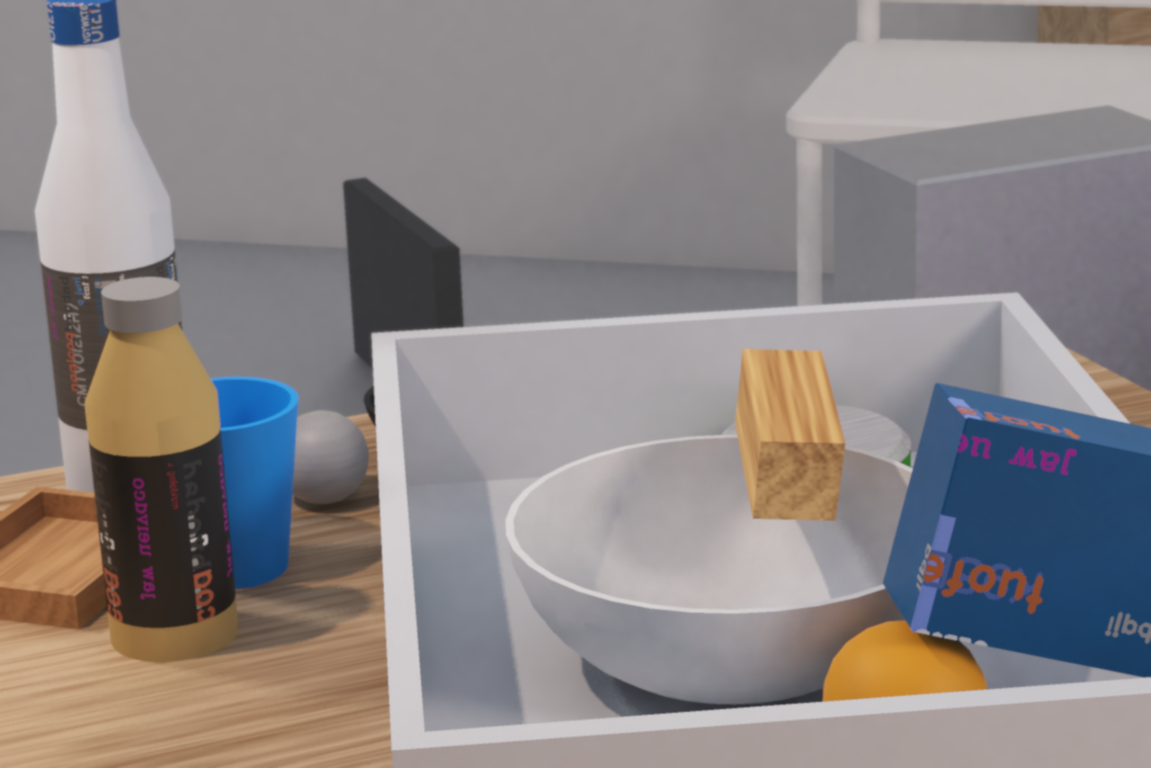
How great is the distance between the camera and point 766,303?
3.609 metres

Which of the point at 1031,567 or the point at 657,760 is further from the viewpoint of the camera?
the point at 1031,567

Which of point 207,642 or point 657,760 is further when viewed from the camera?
point 207,642

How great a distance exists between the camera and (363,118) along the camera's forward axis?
12.679 feet

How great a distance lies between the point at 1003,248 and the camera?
2.443 meters

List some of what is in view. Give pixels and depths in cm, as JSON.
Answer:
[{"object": "tray", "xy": [51, 559], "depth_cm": 108.1}, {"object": "bowl", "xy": [704, 558], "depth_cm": 101.8}]

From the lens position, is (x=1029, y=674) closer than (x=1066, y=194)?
Yes

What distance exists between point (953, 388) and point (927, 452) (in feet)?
0.081

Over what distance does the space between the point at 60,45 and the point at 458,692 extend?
13.65 inches

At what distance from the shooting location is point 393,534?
2.990 ft

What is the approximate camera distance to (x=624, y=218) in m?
3.798

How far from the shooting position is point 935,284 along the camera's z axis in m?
2.425

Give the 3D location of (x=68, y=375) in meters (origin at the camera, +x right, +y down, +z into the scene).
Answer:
(-0.229, -0.004, 1.120)

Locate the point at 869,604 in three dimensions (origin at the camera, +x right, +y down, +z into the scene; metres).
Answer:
(0.104, 0.078, 0.879)

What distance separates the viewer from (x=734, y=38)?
3653 mm

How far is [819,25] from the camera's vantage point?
3.610 m

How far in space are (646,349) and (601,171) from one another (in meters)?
2.667

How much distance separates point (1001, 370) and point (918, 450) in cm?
29.4
